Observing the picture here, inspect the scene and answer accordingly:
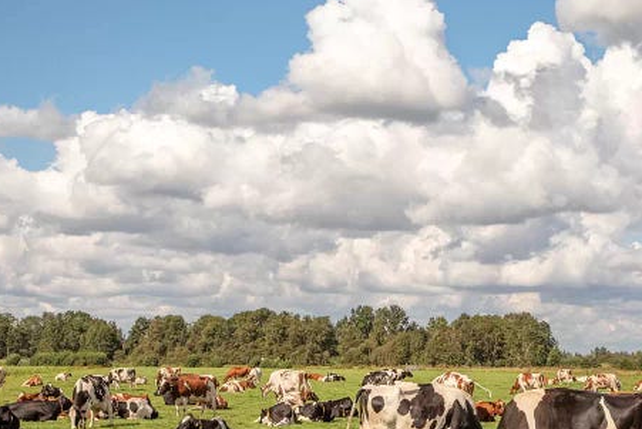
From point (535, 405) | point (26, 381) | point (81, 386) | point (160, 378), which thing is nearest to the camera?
point (535, 405)

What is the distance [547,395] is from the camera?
1792 cm

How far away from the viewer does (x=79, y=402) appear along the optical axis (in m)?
37.0

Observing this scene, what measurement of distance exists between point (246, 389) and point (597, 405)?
49.8 metres

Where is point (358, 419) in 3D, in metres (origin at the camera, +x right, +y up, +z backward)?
(1.54, -8.46, -38.93)

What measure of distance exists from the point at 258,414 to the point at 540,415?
28.4 meters

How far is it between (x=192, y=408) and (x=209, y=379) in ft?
8.88

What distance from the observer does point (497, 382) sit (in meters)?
72.0

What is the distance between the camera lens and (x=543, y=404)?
17818 millimetres

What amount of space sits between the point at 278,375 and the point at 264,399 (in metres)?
1.58

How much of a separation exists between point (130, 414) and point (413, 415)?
22268mm

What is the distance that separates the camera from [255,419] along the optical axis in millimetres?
41350

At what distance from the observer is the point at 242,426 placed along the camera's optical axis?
125 feet

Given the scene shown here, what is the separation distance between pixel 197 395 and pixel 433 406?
24642mm

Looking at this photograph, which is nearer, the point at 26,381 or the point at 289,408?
the point at 289,408

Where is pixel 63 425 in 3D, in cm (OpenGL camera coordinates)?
(-1019, -834, -3785)

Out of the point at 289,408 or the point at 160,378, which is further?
the point at 160,378

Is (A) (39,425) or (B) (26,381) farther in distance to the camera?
(B) (26,381)

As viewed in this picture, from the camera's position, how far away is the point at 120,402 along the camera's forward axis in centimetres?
4145

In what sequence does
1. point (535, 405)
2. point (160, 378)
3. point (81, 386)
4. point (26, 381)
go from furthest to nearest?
point (26, 381)
point (160, 378)
point (81, 386)
point (535, 405)

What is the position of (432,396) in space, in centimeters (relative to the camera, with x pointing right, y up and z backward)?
(266, -435, -2244)

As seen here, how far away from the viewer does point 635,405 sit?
55.1 feet

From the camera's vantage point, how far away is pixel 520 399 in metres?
18.3
